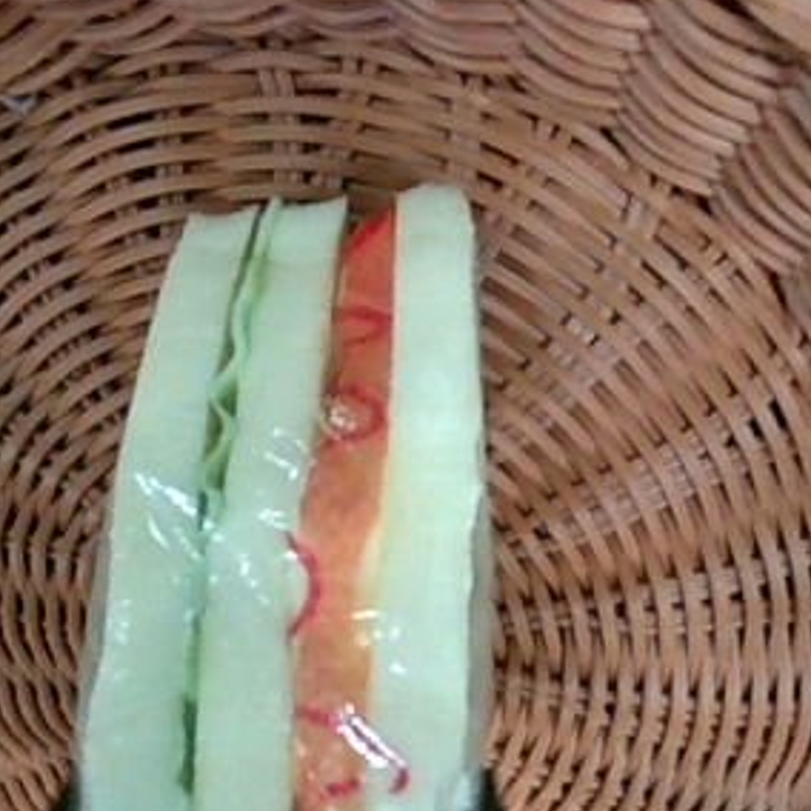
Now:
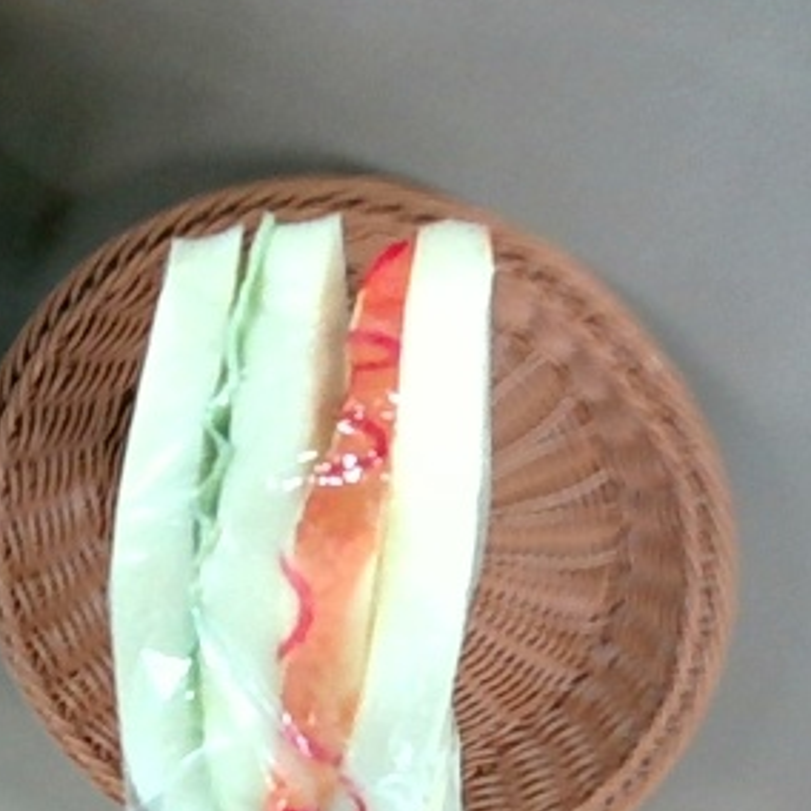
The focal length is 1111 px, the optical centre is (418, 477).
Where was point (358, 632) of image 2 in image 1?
moved
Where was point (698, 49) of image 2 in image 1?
out of view
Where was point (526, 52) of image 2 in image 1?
out of view
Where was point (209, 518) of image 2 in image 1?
moved
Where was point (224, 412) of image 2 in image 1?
moved
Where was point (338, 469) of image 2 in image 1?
moved
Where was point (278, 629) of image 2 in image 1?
moved
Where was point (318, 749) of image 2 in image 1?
moved
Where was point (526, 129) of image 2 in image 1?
out of view
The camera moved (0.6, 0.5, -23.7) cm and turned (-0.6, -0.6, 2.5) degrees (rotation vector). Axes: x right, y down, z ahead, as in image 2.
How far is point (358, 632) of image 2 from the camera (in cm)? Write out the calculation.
Match in image 1: it moved, so can't triangulate
Depth: about 13.9 cm
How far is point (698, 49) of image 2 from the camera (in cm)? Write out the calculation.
Match in image 1: out of view, so can't triangulate
Depth: about 38.7 cm
